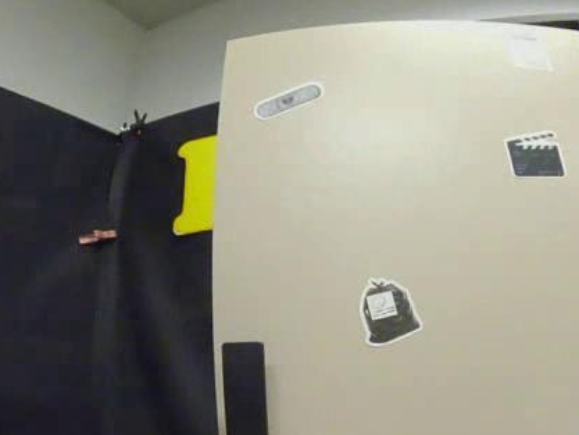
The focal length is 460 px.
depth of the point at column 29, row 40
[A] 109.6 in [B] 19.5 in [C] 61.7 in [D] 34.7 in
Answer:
[C]
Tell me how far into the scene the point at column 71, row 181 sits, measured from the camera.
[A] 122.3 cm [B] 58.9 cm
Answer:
[A]
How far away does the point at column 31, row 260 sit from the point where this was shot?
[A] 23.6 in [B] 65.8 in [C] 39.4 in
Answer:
[C]
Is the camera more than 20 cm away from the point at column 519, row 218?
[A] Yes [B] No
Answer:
[A]
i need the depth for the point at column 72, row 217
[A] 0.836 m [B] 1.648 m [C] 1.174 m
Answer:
[C]
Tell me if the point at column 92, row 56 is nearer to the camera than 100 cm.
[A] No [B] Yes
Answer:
[A]
